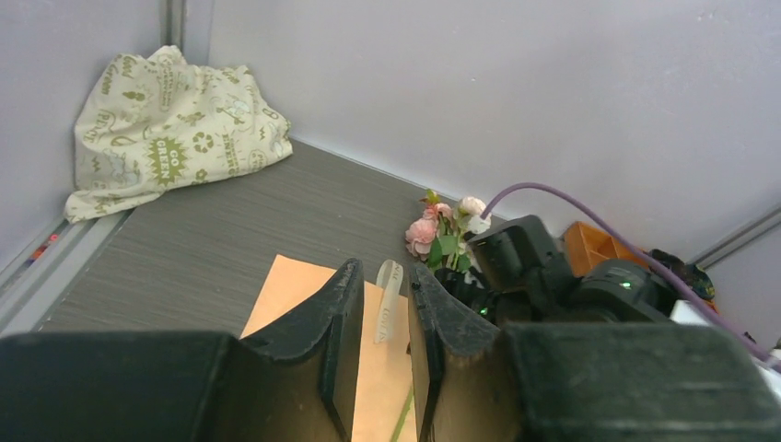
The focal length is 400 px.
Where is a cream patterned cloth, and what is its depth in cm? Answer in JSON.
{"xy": [180, 128], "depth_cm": 56.2}
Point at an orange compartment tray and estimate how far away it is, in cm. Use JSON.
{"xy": [592, 248], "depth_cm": 89.5}
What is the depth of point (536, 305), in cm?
34.5
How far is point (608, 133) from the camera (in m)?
0.728
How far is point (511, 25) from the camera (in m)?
0.614
